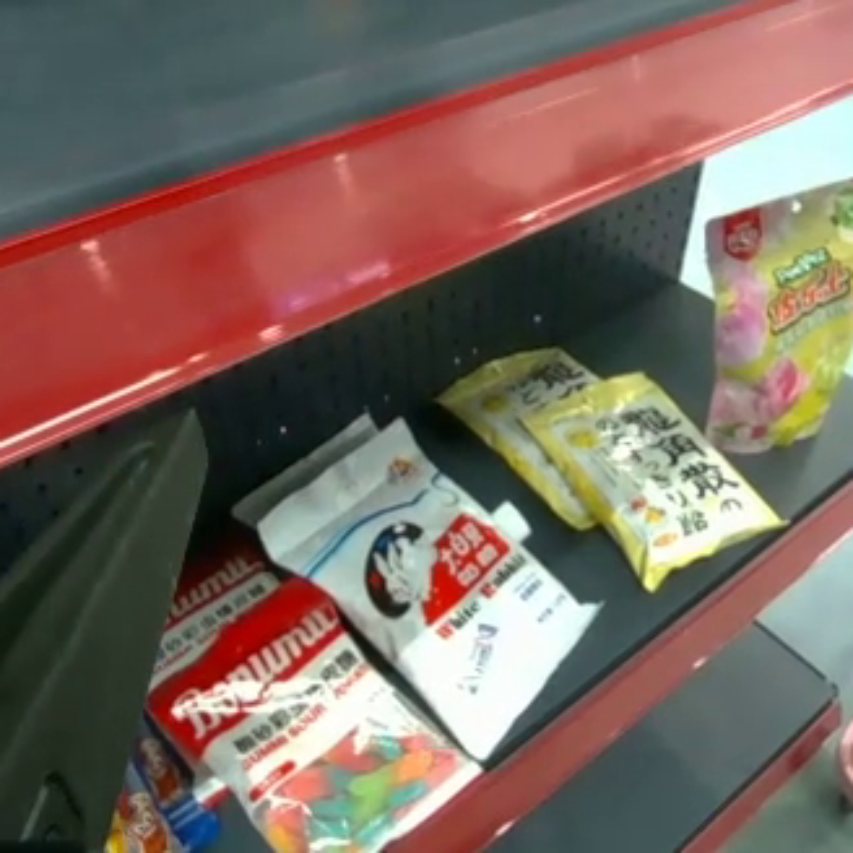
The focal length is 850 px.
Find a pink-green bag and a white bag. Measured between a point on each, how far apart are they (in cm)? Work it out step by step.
Pink-green bag: pixel (804, 310), depth ≈ 64.4 cm
White bag: pixel (422, 586), depth ≈ 56.0 cm
Gap in the image plane ≈ 35.0 cm
Depth gap = 64.4 - 56.0 = 8.4 cm
Distance = √(gap in the image plane² + depth gap²) = √(35.0² + 8.4²) = 36.0 cm
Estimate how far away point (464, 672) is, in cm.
53.7
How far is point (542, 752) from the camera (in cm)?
54.6
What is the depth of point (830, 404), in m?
0.709
